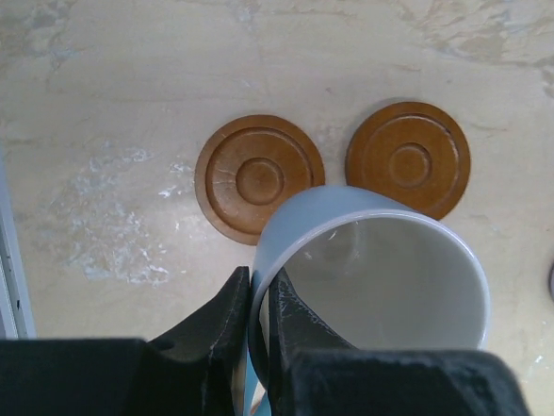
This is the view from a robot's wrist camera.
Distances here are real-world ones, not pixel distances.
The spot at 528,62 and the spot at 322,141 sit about 198mm from each other.
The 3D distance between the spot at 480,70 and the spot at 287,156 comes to 188mm.
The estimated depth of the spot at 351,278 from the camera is 209mm.
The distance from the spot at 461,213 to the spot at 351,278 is 178mm.
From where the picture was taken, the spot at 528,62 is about 321mm away.
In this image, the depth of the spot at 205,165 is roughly 305mm.
